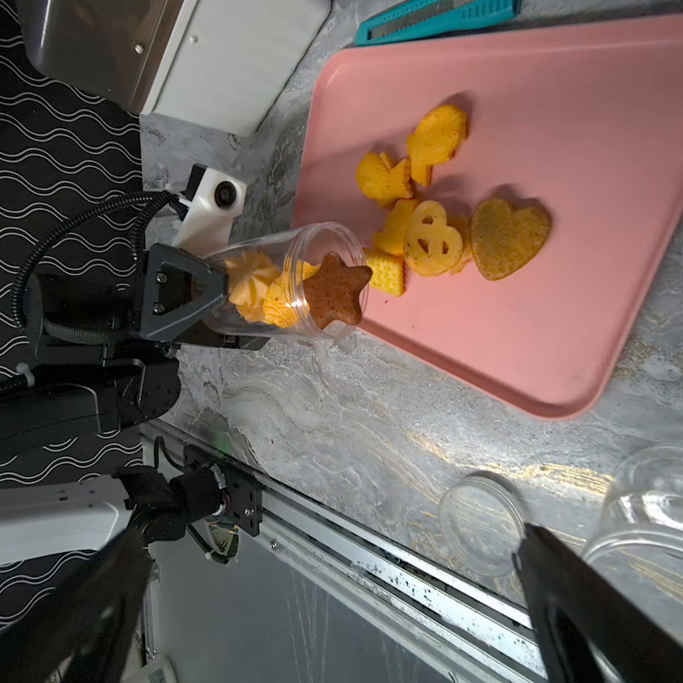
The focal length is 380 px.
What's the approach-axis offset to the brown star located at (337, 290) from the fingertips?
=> 15.1 centimetres
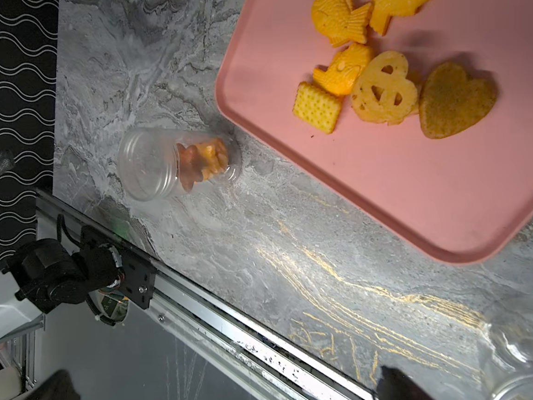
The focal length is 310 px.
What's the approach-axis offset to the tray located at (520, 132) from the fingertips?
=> 16.4 centimetres
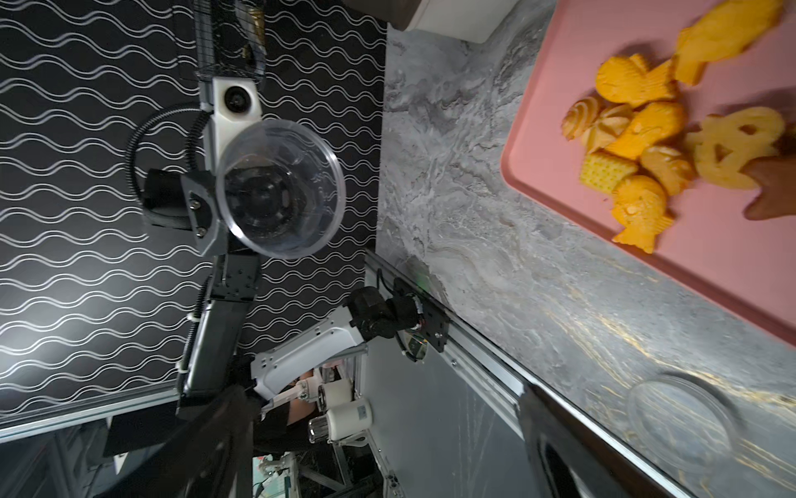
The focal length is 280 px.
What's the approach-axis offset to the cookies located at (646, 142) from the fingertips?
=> 17.9 centimetres
